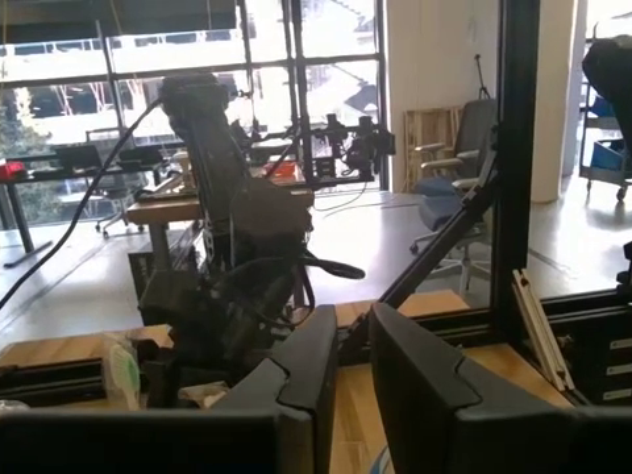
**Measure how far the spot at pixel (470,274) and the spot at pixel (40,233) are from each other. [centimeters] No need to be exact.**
It comes to 386 centimeters.

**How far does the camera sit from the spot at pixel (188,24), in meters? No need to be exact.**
Its depth is about 3.75 meters.

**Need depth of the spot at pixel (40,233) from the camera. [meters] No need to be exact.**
4.03 meters, roughly.

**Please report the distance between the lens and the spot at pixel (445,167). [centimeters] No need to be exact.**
Depth: 272 centimeters.

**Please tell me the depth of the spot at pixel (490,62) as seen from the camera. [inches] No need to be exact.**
Roughly 146 inches.

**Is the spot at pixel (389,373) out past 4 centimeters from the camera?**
Yes

